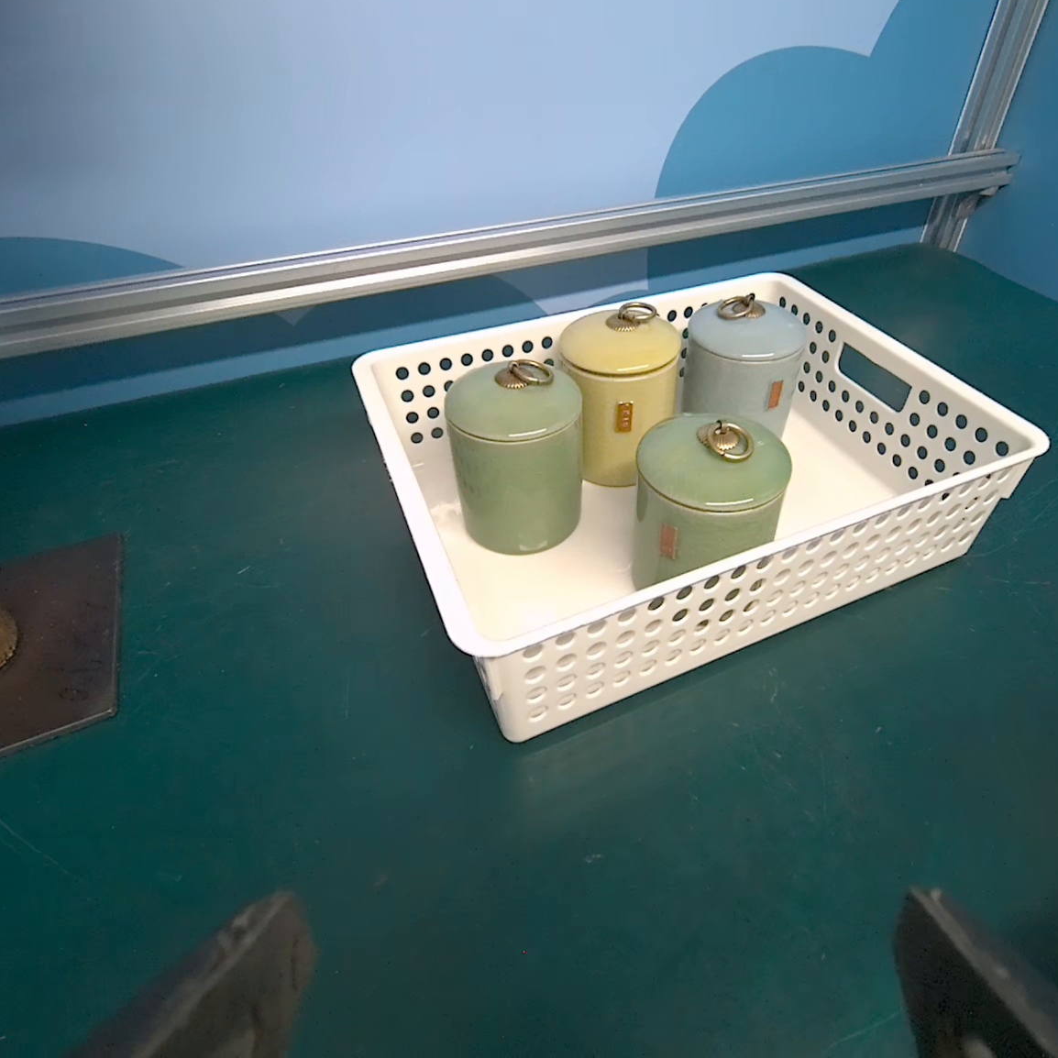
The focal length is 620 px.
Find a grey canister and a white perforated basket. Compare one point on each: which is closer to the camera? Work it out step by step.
Grey canister: pixel (746, 341), depth: about 39.7 cm
White perforated basket: pixel (569, 639), depth: about 25.4 cm
Comparison: 25.4 < 39.7
Answer: white perforated basket
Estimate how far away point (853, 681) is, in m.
0.320
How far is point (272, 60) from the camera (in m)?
0.435
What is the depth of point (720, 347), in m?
0.397
